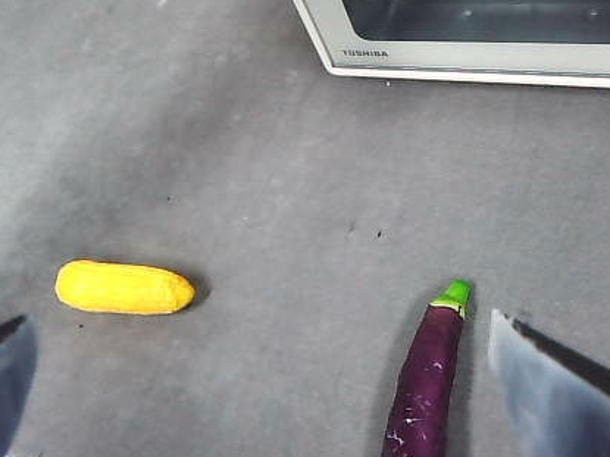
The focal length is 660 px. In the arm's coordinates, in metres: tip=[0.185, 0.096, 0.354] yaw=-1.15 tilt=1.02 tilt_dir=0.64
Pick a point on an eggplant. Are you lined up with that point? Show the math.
Eggplant: at (424, 418)
Spot straight below the gripper: below the image
Offset right in the image: about -0.004 m
Offset up in the image: about 0.073 m
Image right, in the arm's axes = (cos(yaw), sin(yaw)) = (cos(-1.15), sin(-1.15)) = (0.408, -0.913)
Image up, in the arm's axes = (-sin(yaw), cos(yaw)) = (0.913, 0.408)
Move = offset right * image right + offset up * image up = -0.004 * (0.408, -0.913) + 0.073 * (0.913, 0.408) = (0.065, 0.033) m
Target = tip + move = (0.185, 0.096) + (0.065, 0.033) = (0.250, 0.129) m
Length of the move = sqrt(0.065^2 + 0.033^2) = 0.073 m
Lined up (within 0.02 m)? 0.073 >= 0.02, so no
